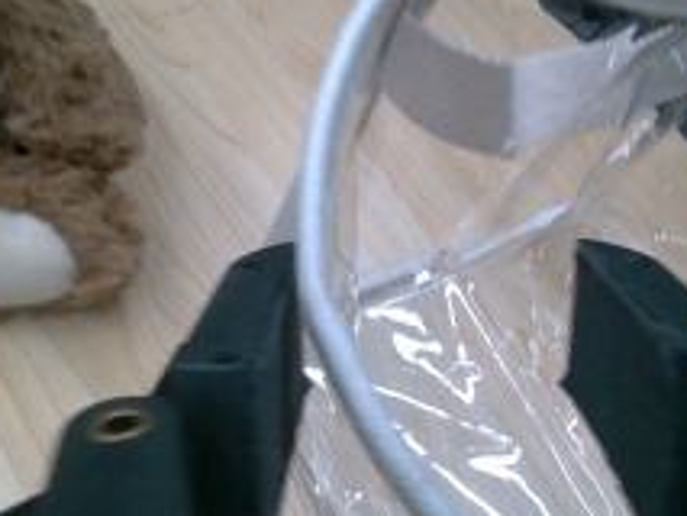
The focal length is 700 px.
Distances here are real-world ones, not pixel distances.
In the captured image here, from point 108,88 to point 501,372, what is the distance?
197 mm

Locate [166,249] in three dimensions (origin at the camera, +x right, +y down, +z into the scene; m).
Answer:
(-0.079, -0.004, 0.318)

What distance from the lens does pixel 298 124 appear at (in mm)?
374

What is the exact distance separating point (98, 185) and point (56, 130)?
2.6 cm

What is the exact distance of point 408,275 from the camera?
1.059ft

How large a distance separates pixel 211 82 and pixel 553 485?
26.5 cm

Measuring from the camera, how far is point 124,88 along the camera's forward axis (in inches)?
11.00

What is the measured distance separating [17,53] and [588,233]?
27.0 cm

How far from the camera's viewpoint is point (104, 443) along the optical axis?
65mm

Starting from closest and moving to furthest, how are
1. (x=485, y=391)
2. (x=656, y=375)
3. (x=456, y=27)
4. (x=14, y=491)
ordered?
1. (x=656, y=375)
2. (x=14, y=491)
3. (x=485, y=391)
4. (x=456, y=27)

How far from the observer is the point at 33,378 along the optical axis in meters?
0.277

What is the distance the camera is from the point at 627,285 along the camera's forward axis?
85 mm

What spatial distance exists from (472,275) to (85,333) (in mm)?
171

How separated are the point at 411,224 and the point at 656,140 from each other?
0.158m

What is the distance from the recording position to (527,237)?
0.347 m

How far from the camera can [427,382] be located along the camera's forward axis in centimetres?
29.5

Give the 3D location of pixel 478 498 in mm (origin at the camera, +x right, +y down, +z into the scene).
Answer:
(53, 93, 269)

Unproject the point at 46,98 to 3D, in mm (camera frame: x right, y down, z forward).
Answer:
(-107, -58, 259)

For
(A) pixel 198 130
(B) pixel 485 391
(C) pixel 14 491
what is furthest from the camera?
(A) pixel 198 130

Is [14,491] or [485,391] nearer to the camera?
[14,491]

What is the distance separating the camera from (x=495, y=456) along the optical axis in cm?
27.9

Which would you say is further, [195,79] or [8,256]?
[195,79]

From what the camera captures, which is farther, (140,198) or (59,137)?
(140,198)
